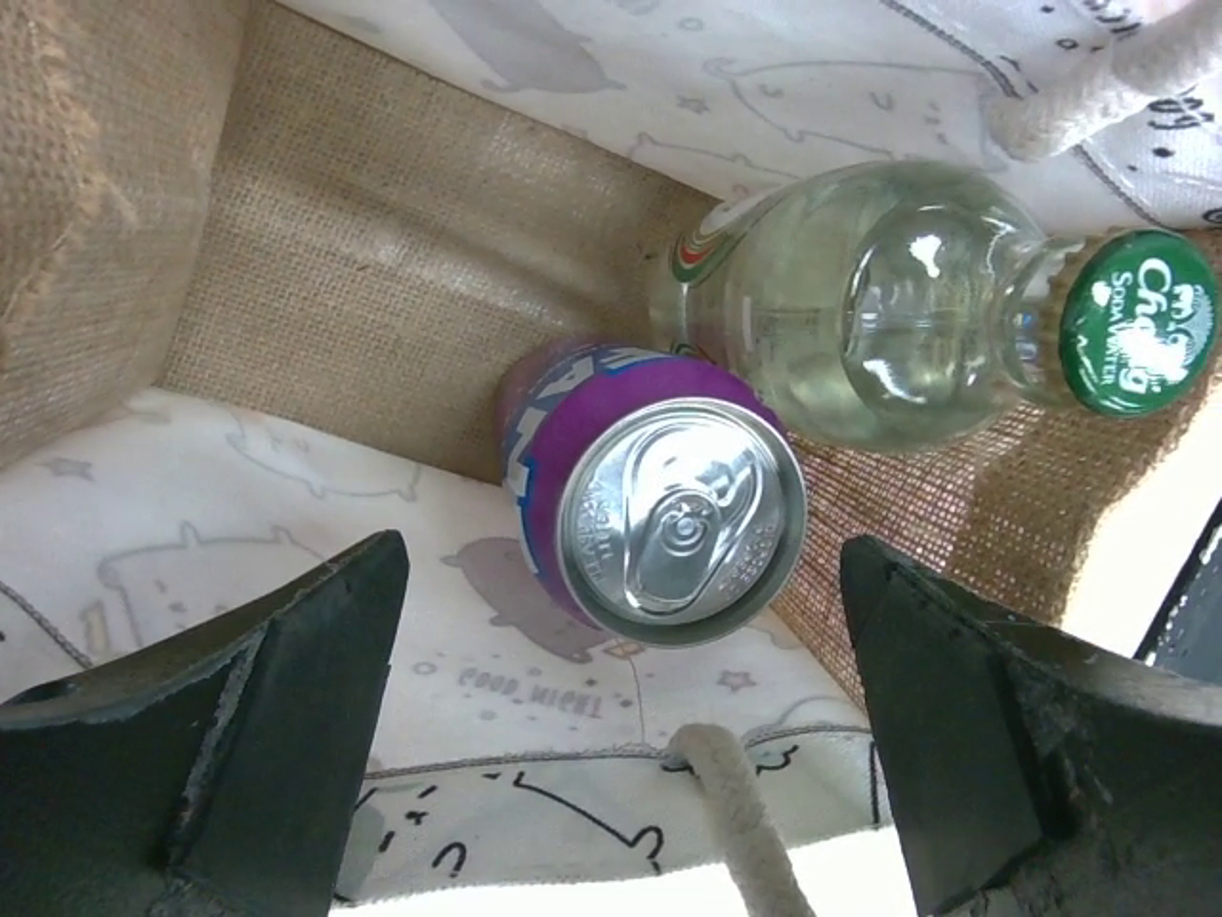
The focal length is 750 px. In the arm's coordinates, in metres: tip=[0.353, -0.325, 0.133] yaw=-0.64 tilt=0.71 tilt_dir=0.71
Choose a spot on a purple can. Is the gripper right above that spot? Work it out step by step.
Purple can: at (669, 505)
Spot straight below the gripper: (624, 554)
Offset right in the picture ≈ 0.009 m
Offset up in the picture ≈ 0.009 m
Picture right, in the arm's axes = (cos(yaw), sin(yaw)) = (cos(-0.64), sin(-0.64)) = (0.802, -0.597)
Picture up, in the arm's axes = (-sin(yaw), cos(yaw)) = (0.597, 0.802)
Move = offset right × picture right + offset up × picture up = 0.009 × (0.802, -0.597) + 0.009 × (0.597, 0.802) = (0.013, 0.002) m
Target = tip + move = (0.353, -0.325) + (0.013, 0.002) = (0.366, -0.323) m
Distance to move = √(0.013² + 0.002²) = 0.013 m
Lined up (within 0.02 m)? 0.013 < 0.02, so yes
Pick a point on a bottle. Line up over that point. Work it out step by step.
Bottle: at (898, 316)
Spot straight below the gripper: (624, 554)
Offset right in the picture ≈ 0.052 m
Offset up in the picture ≈ 0.046 m
Picture right, in the arm's axes = (cos(yaw), sin(yaw)) = (cos(-0.64), sin(-0.64)) = (0.802, -0.597)
Picture up, in the arm's axes = (-sin(yaw), cos(yaw)) = (0.597, 0.802)
Move = offset right × picture right + offset up × picture up = 0.052 × (0.802, -0.597) + 0.046 × (0.597, 0.802) = (0.069, 0.006) m
Target = tip + move = (0.353, -0.325) + (0.069, 0.006) = (0.422, -0.319) m
Distance to move = √(0.069² + 0.006²) = 0.069 m
Lined up to begin with (within 0.02 m)? 0.069 ≥ 0.02, so no
